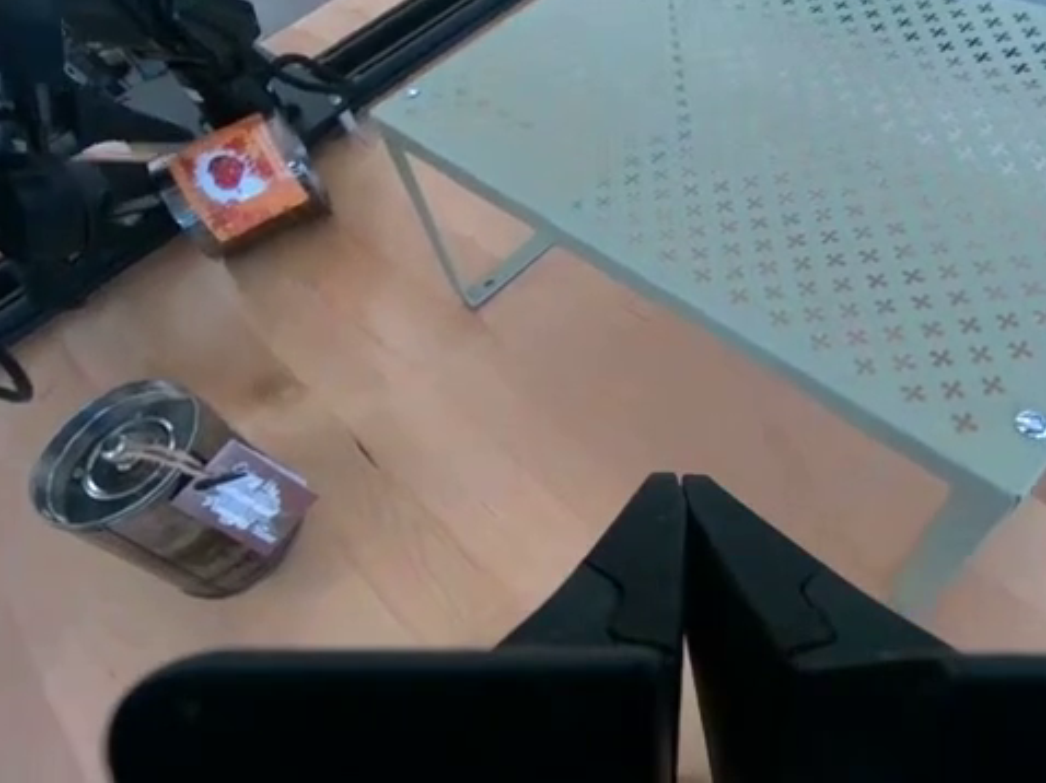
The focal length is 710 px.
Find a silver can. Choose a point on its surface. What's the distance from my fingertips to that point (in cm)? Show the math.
Where the fingertips would meet: at (686, 505), depth ≈ 10.9 cm
Silver can: at (103, 495), depth ≈ 29.9 cm
Ahead = object depth - fingertip depth = 29.9 - 10.9 = 19.0 cm
Right of the fingertips ≈ -22.8 cm
Down from the fingertips ≈ 2.9 cm
Straight-line distance = sqrt(ahead^2 + right^2 + down^2) = sqrt(19.0^2 + (-22.8)^2 + 2.9^2) = 29.8 cm
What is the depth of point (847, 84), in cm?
29.5
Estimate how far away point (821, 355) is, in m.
0.222
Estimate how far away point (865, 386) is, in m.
0.214
